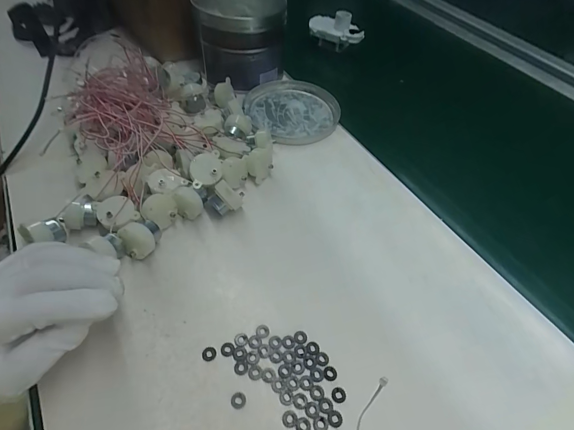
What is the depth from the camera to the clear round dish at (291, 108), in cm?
47.3
